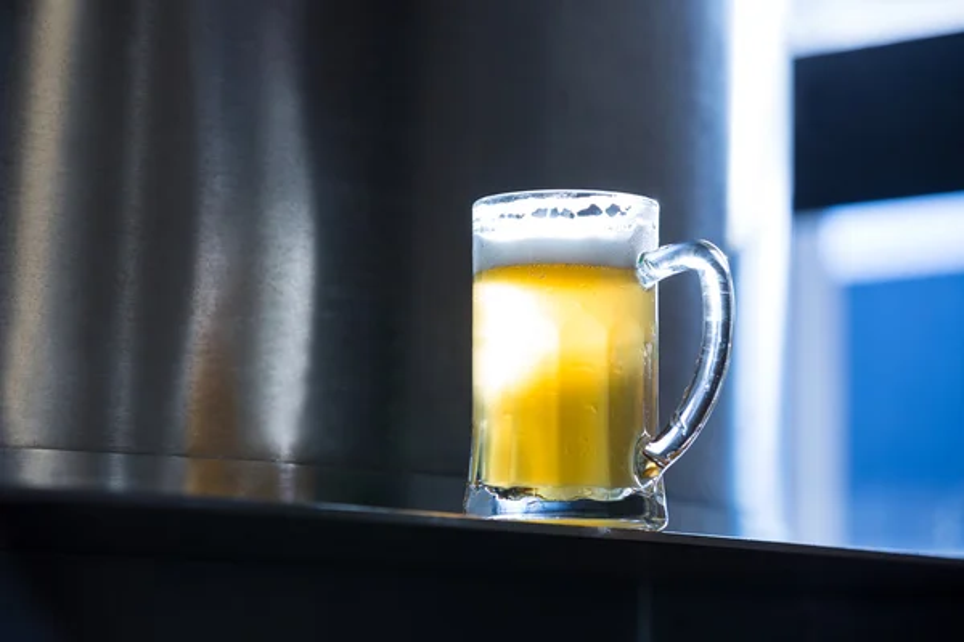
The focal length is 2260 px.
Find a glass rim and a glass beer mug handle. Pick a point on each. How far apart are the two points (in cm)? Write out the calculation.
Glass rim: pixel (569, 195), depth ≈ 104.7 cm
Glass beer mug handle: pixel (707, 347), depth ≈ 105.1 cm
Offset in the image plane ≈ 9.6 cm
Depth offset = 105.1 - 104.7 = 0.4 cm
Distance = √(offset in the image plane² + depth offset²) = √(9.6² + 0.4²) = 9.6 cm
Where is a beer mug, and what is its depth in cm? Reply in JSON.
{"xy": [580, 355], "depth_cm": 104.0}
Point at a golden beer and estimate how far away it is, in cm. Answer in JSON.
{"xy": [561, 377], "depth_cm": 103.7}
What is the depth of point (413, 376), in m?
1.251
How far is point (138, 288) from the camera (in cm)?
112.8
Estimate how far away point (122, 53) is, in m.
1.134
